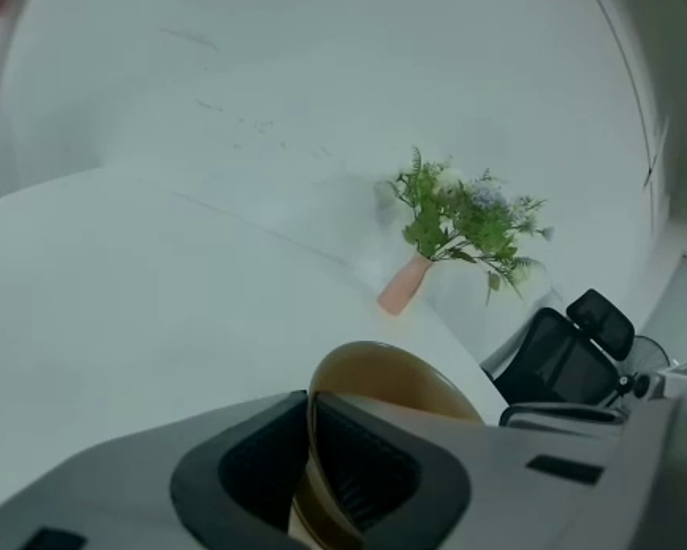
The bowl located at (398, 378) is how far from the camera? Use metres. 0.151 metres.
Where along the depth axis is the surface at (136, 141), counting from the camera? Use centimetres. 32.9 centimetres.
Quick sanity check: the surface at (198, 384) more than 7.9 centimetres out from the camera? Yes.
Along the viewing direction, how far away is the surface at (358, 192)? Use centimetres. 51.6 centimetres.
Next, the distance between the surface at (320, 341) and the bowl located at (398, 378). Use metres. 0.154 metres.
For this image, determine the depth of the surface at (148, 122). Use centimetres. 32.1 centimetres.
